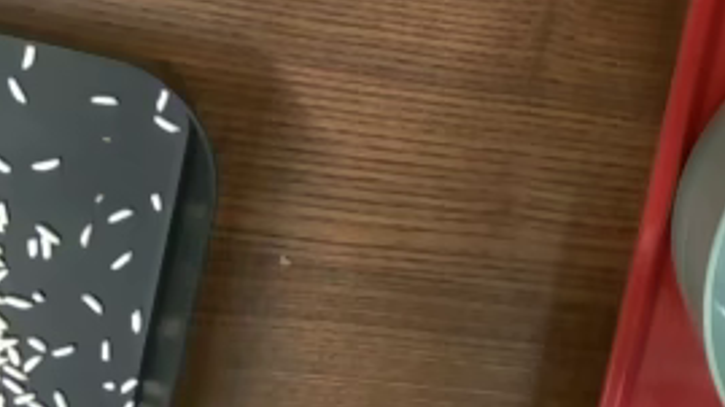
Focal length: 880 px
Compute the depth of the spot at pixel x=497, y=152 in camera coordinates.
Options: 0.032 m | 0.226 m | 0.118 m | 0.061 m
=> 0.226 m
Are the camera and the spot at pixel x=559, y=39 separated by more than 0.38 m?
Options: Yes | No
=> No
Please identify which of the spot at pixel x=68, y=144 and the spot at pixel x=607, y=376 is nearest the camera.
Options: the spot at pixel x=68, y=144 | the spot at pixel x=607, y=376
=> the spot at pixel x=68, y=144
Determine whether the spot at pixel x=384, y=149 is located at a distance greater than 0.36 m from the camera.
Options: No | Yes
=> No
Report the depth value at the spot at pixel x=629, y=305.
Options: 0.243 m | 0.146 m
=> 0.243 m
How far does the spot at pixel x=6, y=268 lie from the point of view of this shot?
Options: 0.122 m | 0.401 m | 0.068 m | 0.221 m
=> 0.221 m
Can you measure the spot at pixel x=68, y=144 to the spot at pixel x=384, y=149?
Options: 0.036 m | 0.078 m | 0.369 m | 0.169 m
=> 0.078 m
